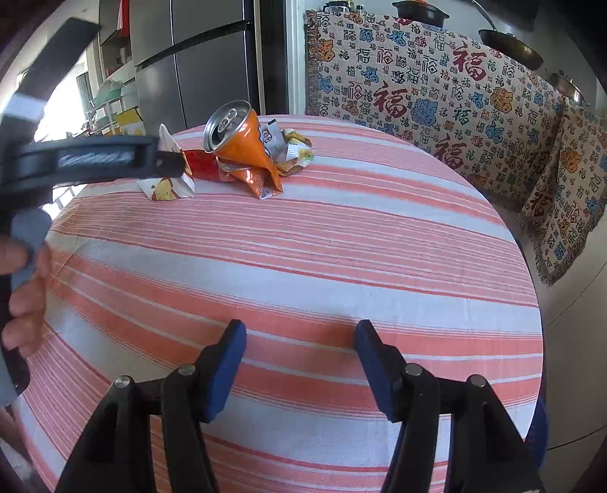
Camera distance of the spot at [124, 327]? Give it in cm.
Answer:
12 cm
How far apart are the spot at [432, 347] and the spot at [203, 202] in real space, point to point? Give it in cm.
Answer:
23 cm
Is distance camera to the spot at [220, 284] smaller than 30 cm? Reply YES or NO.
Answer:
YES
